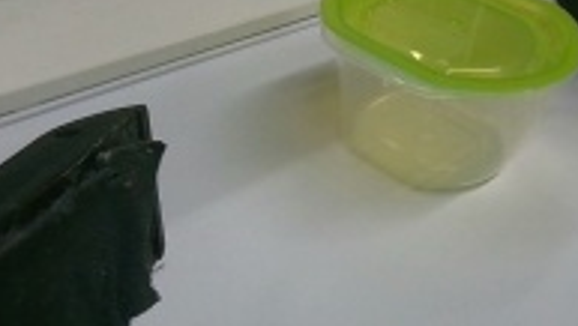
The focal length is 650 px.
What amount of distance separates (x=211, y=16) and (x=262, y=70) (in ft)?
0.12

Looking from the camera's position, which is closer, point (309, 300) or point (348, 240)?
point (309, 300)

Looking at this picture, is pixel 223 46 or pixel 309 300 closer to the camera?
pixel 309 300

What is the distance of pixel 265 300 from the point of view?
0.704 feet

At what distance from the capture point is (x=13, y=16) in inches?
12.27

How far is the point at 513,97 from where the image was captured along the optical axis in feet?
0.69

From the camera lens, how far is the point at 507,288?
221 millimetres

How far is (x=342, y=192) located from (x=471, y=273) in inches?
2.33

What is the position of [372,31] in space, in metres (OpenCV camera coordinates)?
(0.034, -0.053, 0.255)

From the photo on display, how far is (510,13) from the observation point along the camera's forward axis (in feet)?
0.86

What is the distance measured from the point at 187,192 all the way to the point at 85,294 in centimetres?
17.3

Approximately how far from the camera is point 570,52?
0.23 meters

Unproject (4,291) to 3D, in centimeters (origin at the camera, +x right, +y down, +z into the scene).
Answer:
(-2.5, 1.1, 6.6)

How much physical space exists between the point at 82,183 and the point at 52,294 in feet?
0.04

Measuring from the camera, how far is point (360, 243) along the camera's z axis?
23.5cm

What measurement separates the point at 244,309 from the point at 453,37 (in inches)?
5.55

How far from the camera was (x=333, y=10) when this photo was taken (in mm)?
242

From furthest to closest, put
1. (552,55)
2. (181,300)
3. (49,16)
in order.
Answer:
(49,16) → (552,55) → (181,300)

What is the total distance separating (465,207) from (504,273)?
1.34 inches

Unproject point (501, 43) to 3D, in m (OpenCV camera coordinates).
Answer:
(0.089, -0.050, 0.260)

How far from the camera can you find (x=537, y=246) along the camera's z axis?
23.7 centimetres

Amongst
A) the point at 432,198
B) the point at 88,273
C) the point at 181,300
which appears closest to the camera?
the point at 88,273

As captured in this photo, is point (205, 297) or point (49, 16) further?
point (49, 16)
